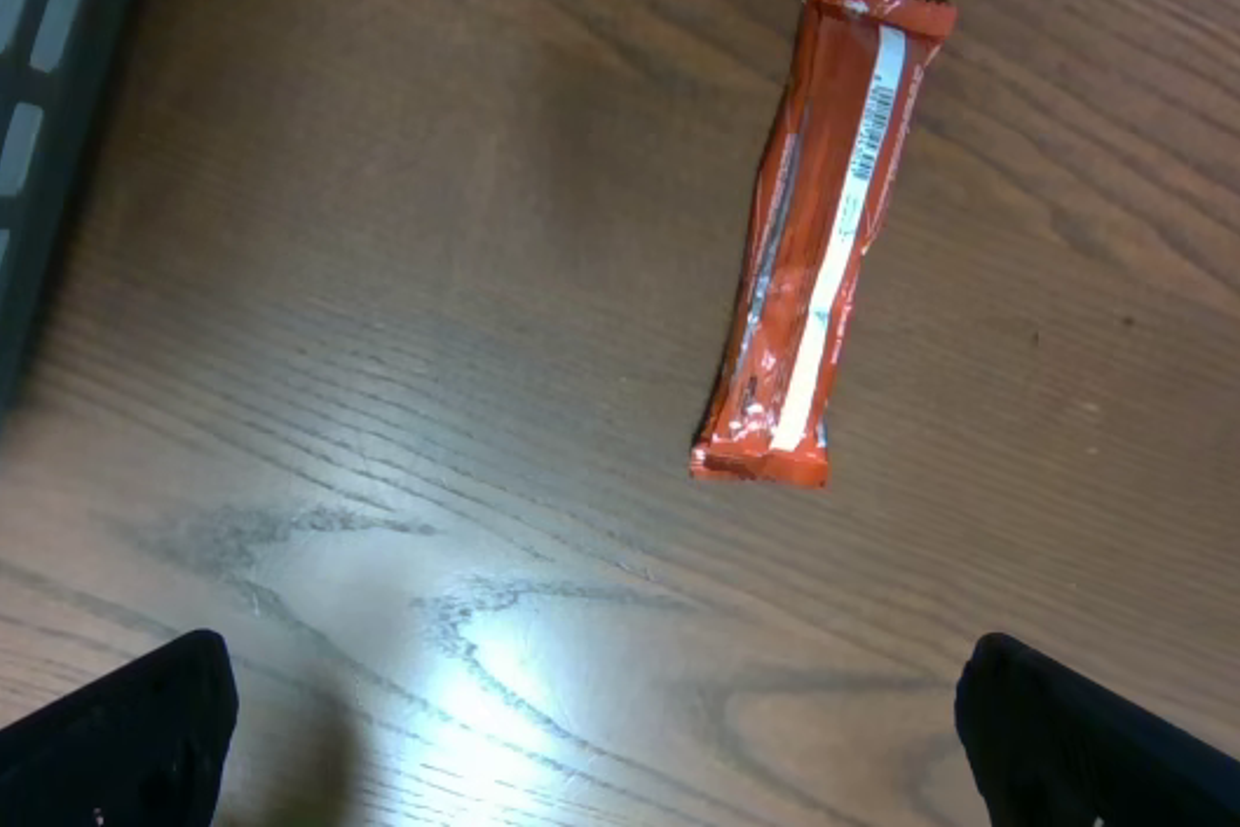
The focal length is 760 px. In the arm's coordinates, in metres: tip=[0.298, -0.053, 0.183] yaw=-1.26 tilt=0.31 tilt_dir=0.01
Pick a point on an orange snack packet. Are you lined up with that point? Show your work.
Orange snack packet: pixel (873, 33)
Going straight down, the gripper lands at: (541, 414)
Offset right in the picture ≈ 0.110 m
Offset up in the picture ≈ 0.133 m
Picture right, in the arm's axes = (cos(yaw), sin(yaw)) = (cos(-1.26), sin(-1.26)) = (0.306, -0.952)
Picture up, in the arm's axes = (-sin(yaw), cos(yaw)) = (0.952, 0.306)
Move = offset right × picture right + offset up × picture up = 0.110 × (0.306, -0.952) + 0.133 × (0.952, 0.306) = (0.160, -0.064) m
Goal = tip + move = (0.298, -0.053) + (0.160, -0.064) = (0.458, -0.117) m
Length of the move = √(0.160² + (-0.064)²) = 0.172 m
Lined up (within 0.02 m)? 0.172 ≥ 0.02, so no
